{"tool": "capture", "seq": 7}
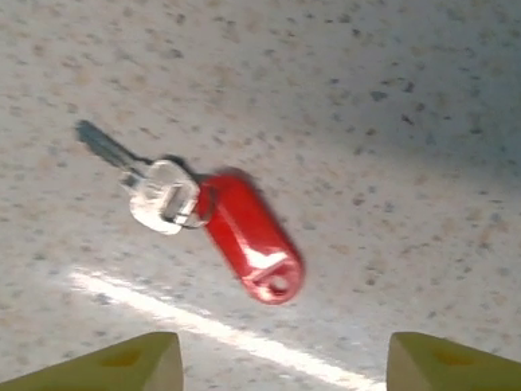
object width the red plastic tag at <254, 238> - 2.2 centimetres
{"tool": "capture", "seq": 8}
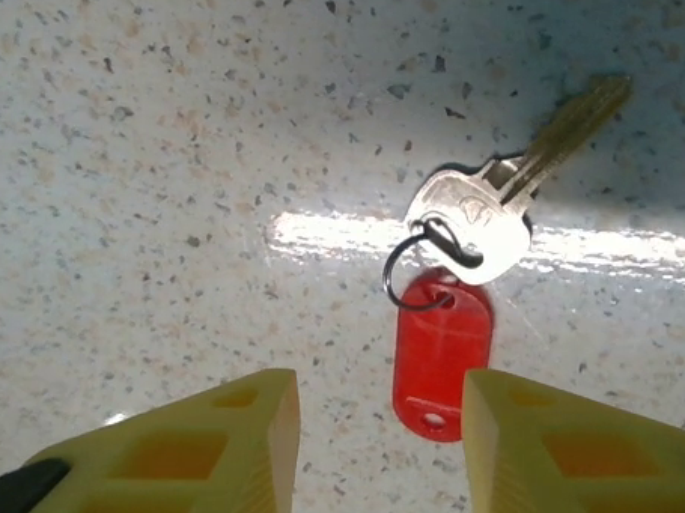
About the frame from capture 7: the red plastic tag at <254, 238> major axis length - 5.0 centimetres
